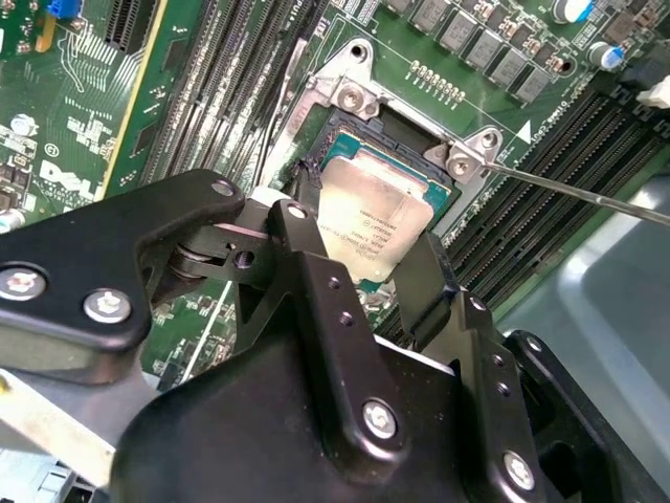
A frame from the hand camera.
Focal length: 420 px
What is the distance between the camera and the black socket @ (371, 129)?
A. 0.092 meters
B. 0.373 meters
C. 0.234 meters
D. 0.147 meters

D

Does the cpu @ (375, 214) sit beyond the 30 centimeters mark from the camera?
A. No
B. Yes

A

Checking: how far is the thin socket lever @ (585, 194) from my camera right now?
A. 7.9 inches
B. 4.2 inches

B

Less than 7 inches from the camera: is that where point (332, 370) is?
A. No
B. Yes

B

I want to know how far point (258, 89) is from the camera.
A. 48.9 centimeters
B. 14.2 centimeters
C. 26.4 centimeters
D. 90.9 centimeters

B

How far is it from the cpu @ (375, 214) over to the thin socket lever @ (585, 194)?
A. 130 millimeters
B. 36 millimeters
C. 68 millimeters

C

